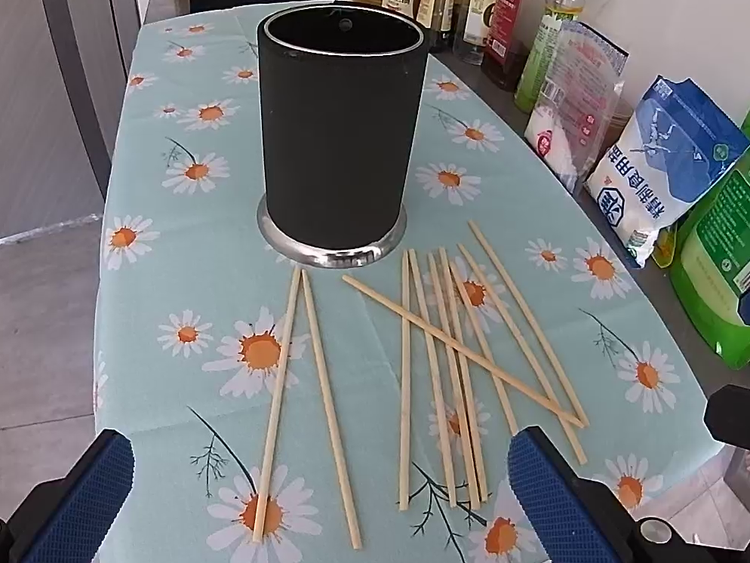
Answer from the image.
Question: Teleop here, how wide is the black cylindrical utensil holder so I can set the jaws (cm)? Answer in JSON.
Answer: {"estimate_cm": 9.8}

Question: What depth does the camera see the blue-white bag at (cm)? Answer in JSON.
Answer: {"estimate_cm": 32.0}

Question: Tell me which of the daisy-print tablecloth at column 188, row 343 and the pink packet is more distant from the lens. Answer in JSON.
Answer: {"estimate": "pink packet"}

